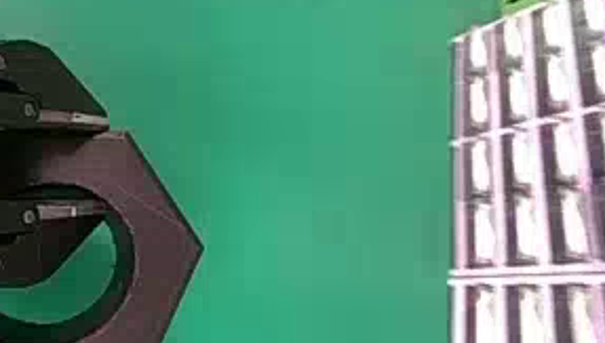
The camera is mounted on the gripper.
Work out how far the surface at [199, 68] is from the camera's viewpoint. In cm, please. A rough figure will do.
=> It's roughly 31cm from the lens.
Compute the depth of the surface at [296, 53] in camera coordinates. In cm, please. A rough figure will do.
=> Around 39cm.
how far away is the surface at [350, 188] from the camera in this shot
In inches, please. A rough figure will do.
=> Estimated at 16in.
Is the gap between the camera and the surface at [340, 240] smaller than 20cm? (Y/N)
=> N.
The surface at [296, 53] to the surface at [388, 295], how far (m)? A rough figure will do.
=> Roughly 0.23m in a straight line.
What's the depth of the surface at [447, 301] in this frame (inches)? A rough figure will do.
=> I'd estimate 19in.
